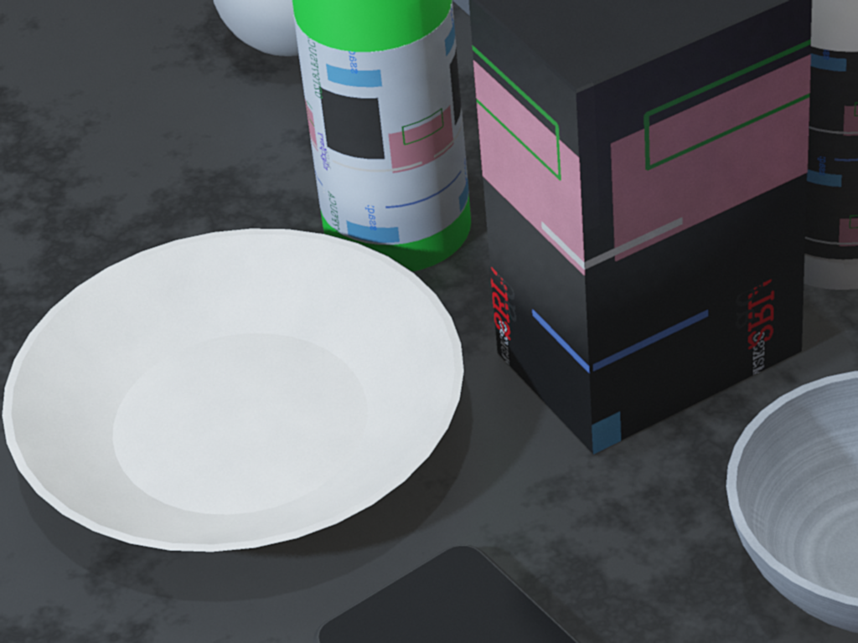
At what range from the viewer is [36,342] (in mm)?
929

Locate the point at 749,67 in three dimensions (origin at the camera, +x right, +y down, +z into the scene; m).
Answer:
(0.103, -0.082, 0.825)

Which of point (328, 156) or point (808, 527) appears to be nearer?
point (808, 527)

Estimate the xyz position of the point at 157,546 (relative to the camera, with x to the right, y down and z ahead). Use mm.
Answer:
(-90, 75, 849)

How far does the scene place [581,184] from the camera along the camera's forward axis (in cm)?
81.5

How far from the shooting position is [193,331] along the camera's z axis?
3.126 ft

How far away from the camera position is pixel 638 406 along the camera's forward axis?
35.25 inches

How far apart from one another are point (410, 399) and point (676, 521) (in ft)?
0.346

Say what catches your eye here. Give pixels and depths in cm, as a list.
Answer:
- plate [233, 389]: 93.1 cm

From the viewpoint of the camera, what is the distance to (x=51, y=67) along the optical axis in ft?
3.586

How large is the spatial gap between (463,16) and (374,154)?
0.581ft

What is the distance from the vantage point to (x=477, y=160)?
102.4 centimetres

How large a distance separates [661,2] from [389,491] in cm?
19.8

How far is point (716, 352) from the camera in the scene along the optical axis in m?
0.901

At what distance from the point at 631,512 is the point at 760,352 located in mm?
83

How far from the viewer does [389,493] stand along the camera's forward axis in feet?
2.928

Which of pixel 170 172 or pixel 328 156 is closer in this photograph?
pixel 328 156

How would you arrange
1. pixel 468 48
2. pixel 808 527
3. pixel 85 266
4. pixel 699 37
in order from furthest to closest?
pixel 468 48 → pixel 85 266 → pixel 808 527 → pixel 699 37
